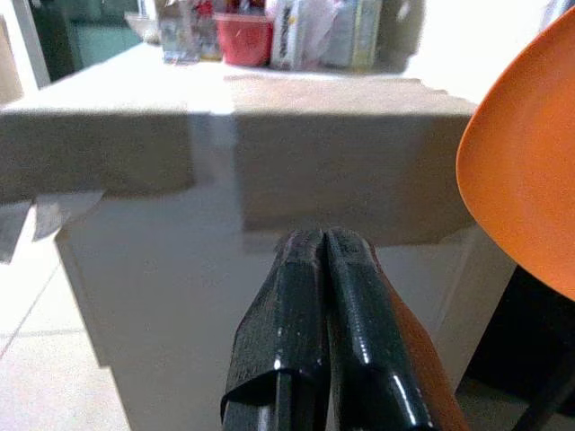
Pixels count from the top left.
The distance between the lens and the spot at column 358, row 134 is 404 mm.
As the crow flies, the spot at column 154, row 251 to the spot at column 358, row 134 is 280 mm.
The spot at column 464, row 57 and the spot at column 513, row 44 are 90 mm apart.
